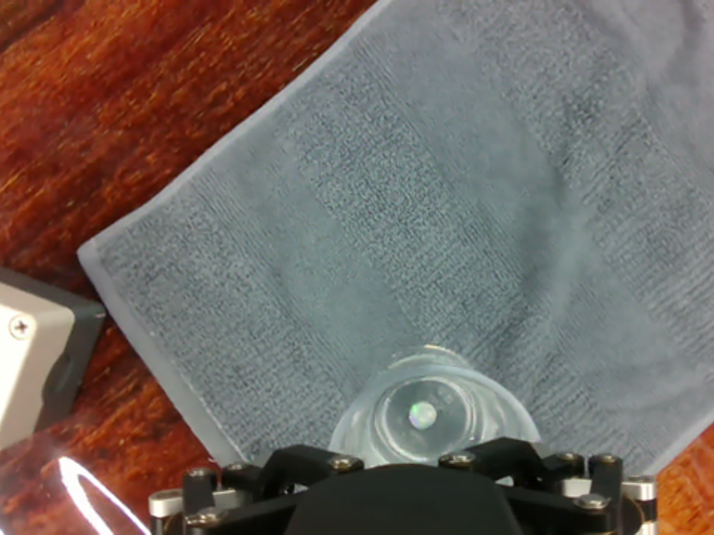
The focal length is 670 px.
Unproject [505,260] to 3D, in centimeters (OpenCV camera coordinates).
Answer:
(8.9, -0.4, 39.9)

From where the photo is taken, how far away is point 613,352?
397mm

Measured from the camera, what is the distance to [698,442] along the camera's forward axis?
0.399 m

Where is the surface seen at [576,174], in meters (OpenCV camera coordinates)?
(0.131, -0.056, 0.395)

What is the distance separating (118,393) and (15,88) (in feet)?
0.625

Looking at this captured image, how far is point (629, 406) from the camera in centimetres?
39.7

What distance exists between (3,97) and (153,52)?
0.092m

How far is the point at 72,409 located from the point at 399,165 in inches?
9.70

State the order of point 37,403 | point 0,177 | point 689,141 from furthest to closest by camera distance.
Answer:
point 0,177
point 689,141
point 37,403

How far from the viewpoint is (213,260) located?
410 millimetres

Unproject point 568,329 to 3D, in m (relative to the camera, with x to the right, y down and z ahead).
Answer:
(0.128, 0.037, 0.398)

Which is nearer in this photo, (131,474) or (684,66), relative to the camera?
(684,66)

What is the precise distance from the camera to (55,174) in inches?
16.45

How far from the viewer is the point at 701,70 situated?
1.276 feet

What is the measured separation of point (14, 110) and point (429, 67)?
247mm

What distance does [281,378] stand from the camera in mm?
409

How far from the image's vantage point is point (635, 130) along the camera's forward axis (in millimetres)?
392

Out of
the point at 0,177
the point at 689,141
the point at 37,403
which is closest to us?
the point at 37,403

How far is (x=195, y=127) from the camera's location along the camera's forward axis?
0.411m

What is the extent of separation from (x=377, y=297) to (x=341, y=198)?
6.3 centimetres

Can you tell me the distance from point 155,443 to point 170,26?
0.250 metres

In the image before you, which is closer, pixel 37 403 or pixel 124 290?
pixel 37 403

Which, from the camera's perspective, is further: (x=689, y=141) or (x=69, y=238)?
(x=69, y=238)
